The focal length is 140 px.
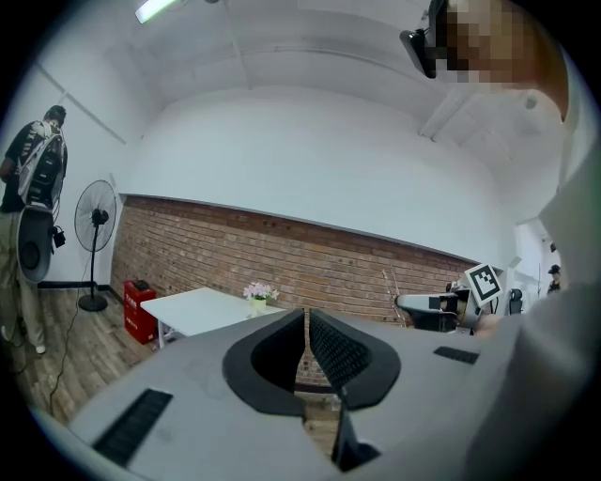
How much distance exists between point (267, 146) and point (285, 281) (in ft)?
3.660

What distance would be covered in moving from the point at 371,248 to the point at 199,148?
181.9 cm

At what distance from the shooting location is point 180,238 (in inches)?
41.71

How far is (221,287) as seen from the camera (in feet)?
3.298

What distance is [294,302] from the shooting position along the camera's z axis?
3.288 ft

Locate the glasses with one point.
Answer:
[388, 286]

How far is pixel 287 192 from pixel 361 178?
1.905ft

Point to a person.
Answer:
(12, 193)

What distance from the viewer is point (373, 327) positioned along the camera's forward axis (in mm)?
72

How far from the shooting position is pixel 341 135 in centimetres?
107.1

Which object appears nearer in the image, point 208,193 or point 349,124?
point 208,193

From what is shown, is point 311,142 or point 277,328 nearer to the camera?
point 277,328

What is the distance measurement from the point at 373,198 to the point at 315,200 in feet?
1.473

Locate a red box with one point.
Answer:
(136,308)

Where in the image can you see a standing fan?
[97, 221]

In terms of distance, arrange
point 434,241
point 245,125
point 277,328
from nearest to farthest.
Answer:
1. point 277,328
2. point 434,241
3. point 245,125

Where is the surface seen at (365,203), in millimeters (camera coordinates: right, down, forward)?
(468, -272, 983)

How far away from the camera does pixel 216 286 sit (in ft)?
3.302

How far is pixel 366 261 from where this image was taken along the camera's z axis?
1.055 meters

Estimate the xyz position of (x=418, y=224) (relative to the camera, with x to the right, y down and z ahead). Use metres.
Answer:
(0.948, -0.123, 0.971)

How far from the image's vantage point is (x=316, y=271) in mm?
1041
